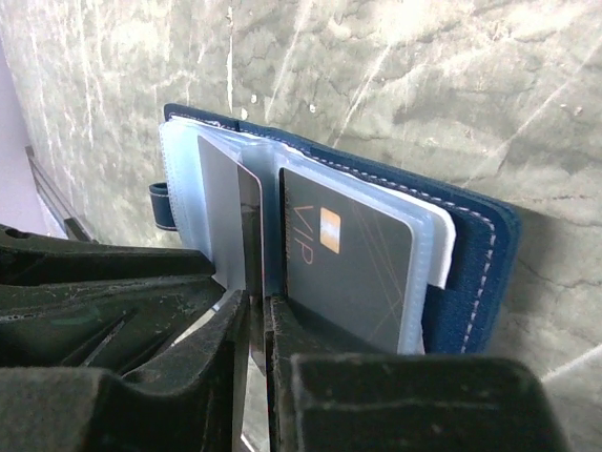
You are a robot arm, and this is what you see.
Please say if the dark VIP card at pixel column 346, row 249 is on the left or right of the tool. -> Right
